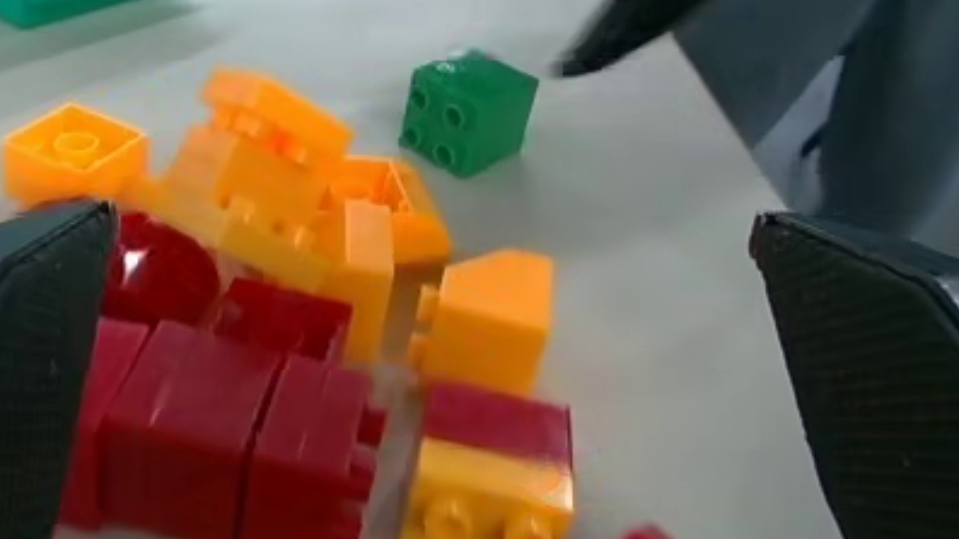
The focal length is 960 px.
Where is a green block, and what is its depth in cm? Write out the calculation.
Location: (469, 102)
Endpoints: (409, 99), (526, 129)
Span in pixels = √((526 - 409)² + (129 - 99)²) = 121 px
True span ≈ 4.7 cm
Depth = focal length × true span / span in pixels = 960 × 4.7 / 121 = 37.3 cm
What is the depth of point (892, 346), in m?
0.077
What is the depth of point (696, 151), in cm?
40.9
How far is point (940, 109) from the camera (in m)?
0.875
